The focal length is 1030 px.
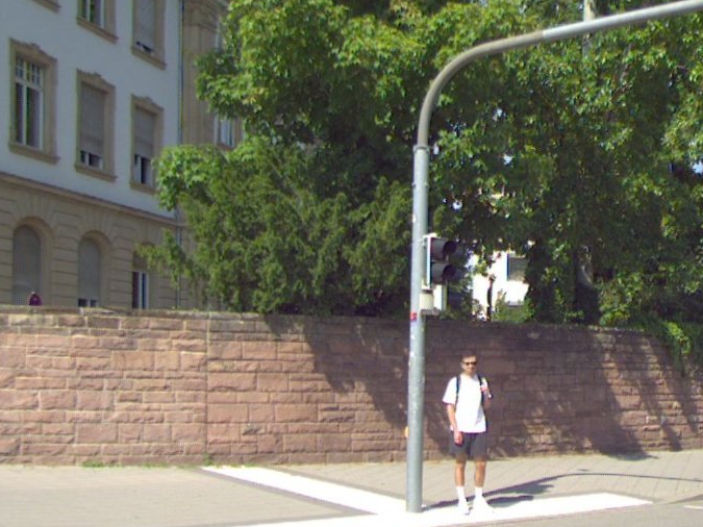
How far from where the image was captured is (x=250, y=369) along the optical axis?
16315mm

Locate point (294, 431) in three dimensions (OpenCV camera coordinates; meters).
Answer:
(-0.90, 2.59, 16.45)

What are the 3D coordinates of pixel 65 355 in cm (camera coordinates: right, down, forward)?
(-422, 134, 1564)

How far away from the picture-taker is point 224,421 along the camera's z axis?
1611 cm

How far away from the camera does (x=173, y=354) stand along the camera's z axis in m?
16.0

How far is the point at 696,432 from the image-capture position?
68.6ft

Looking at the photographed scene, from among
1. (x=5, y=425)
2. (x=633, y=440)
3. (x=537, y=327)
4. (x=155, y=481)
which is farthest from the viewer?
(x=633, y=440)

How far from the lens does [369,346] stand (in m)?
17.0

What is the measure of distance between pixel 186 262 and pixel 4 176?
14850 mm

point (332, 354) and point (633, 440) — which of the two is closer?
point (332, 354)

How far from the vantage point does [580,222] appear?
62.7 feet

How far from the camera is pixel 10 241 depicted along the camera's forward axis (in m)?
30.1

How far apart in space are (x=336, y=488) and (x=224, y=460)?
3.11 meters

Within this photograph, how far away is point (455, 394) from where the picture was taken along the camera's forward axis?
12174 mm

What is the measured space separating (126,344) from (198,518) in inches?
208

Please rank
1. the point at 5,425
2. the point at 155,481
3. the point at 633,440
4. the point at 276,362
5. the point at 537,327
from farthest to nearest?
the point at 633,440, the point at 537,327, the point at 276,362, the point at 5,425, the point at 155,481

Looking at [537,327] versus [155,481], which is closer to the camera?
[155,481]

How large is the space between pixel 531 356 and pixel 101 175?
64.1 ft

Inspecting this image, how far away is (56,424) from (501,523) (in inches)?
292

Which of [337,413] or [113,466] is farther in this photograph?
[337,413]

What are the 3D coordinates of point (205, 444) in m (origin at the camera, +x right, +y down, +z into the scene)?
(-2.24, 2.70, 15.99)

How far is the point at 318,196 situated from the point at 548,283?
18.9ft

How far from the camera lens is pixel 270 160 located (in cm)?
1562
